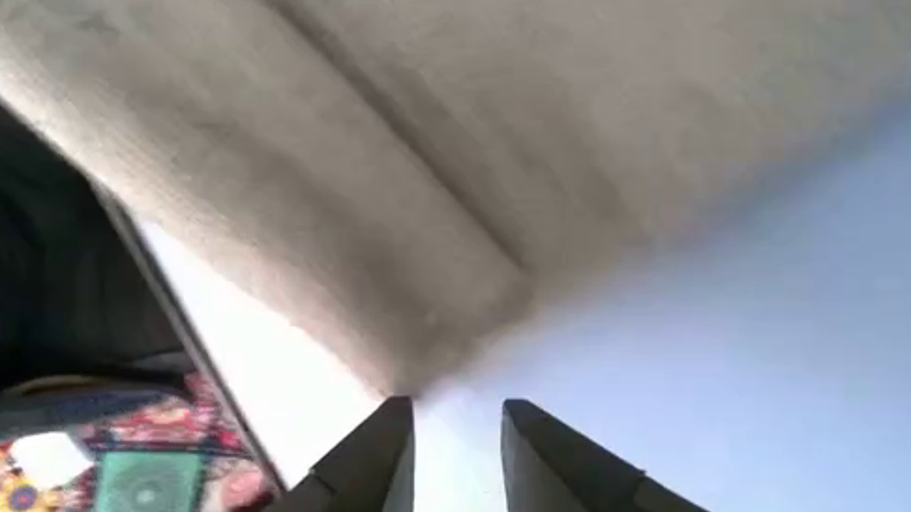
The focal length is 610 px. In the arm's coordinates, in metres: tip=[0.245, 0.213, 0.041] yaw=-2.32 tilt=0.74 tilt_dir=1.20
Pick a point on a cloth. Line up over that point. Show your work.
Cloth: pixel (417, 147)
Going straight down, the gripper lands at: (552, 333)
Offset right in the image ≈ -0.037 m
Offset up in the image ≈ 0.034 m
Image right, in the arm's axes = (cos(yaw), sin(yaw)) = (cos(-2.32), sin(-2.32)) = (-0.681, -0.732)
Image up, in the arm's axes = (-sin(yaw), cos(yaw)) = (0.732, -0.681)
Move = offset right × image right + offset up × image up = -0.037 × (-0.681, -0.732) + 0.034 × (0.732, -0.681) = (0.050, 0.004) m
Goal = tip + move = (0.245, 0.213) + (0.050, 0.004) = (0.295, 0.217) m
Distance to move = √(0.050² + 0.004²) = 0.050 m
Lined up before the move (within 0.02 m)? 0.050 ≥ 0.02, so no
